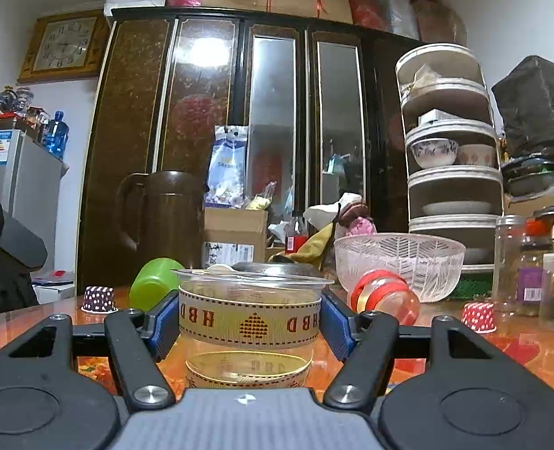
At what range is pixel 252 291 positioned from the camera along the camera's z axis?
0.344 feet

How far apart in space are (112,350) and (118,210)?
63.9cm

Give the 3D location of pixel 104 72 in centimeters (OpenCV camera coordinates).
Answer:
(-76.8, -69.2, 124.4)

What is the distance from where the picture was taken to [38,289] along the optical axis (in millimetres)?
1020

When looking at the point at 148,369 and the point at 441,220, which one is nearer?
the point at 148,369

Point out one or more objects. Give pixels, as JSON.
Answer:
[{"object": "red floral table", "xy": [523, 348]}, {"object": "clear plastic cup", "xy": [248, 321]}]

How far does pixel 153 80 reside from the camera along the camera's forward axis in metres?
1.283

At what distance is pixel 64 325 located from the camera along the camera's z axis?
0.073m

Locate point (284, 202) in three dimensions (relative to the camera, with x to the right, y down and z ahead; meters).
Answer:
(0.029, -0.092, 1.347)

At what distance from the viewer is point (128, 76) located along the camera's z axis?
1263 millimetres

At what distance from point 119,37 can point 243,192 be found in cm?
97.6

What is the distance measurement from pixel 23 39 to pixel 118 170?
1.614 metres

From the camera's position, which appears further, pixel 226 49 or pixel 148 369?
pixel 226 49

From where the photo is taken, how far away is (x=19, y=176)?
3.736ft

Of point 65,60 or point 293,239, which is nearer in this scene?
point 293,239

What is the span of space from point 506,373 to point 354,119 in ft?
4.893

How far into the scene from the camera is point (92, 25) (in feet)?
5.698

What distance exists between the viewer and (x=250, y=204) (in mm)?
878
